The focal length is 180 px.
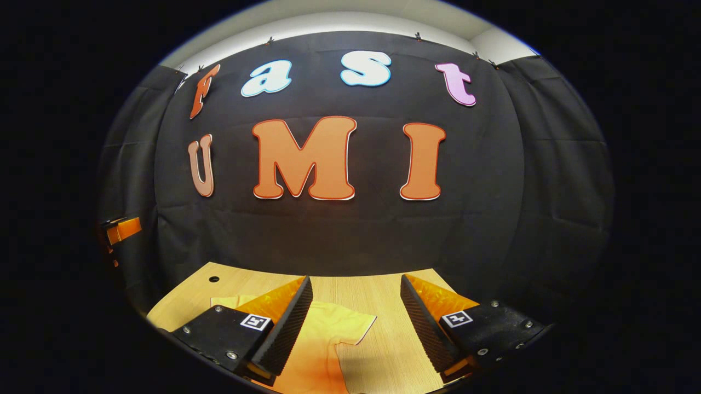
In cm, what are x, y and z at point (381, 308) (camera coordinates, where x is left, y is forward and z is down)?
(-9.7, 46.0, 38.7)

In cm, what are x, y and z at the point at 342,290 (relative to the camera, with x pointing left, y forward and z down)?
(3.3, 57.1, 37.0)

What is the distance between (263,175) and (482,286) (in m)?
1.141

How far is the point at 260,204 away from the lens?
1.876ft

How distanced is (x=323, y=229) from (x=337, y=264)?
0.180 meters

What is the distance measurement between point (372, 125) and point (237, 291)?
0.837 metres

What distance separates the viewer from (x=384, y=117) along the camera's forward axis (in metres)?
0.523

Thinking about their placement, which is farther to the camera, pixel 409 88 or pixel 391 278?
pixel 391 278

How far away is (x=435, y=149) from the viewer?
547 mm

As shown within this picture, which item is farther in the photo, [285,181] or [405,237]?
[405,237]

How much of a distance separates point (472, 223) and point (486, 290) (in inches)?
17.62

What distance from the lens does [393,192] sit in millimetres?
573

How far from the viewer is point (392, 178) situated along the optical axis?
56.2 centimetres

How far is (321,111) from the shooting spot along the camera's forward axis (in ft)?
1.679

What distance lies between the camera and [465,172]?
1.868 ft

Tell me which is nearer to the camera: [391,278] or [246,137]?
[246,137]

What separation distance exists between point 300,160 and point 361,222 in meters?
0.311

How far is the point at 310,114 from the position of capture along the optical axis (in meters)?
0.511

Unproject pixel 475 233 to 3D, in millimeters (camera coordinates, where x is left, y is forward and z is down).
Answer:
(-546, 622, 158)

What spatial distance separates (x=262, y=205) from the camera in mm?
572

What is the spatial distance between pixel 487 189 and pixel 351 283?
2.356 feet
